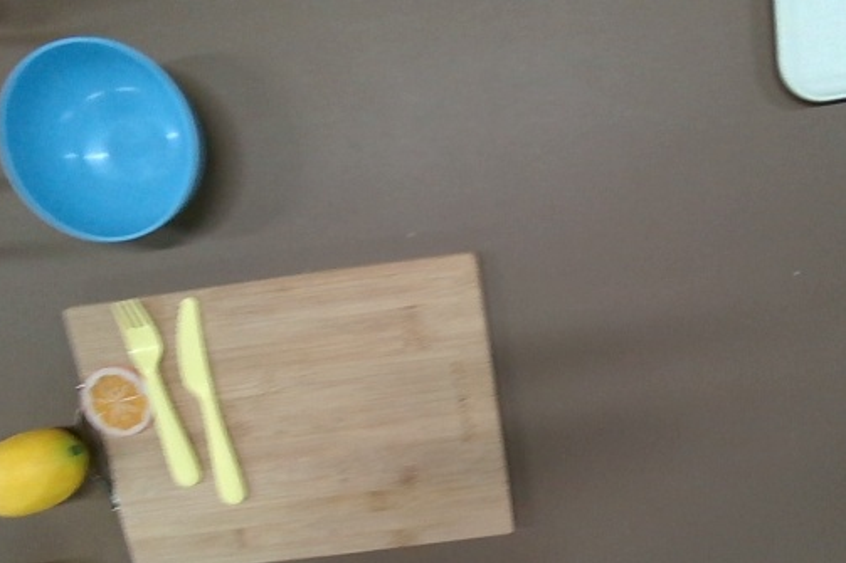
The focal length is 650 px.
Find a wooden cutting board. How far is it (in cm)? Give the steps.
Position in the image: (308, 409)
Edges: (101, 445), (495, 392)
Apparent size = √((495 - 101)² + (445 - 392)²) = 398 px
Actual size ≈ 33.0 cm
Depth = focal length × actual size / apparent size = 650 × 33.0 / 398 = 53.9 cm
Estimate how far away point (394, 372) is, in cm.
52.3
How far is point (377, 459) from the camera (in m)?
0.54
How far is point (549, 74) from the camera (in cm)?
48.9
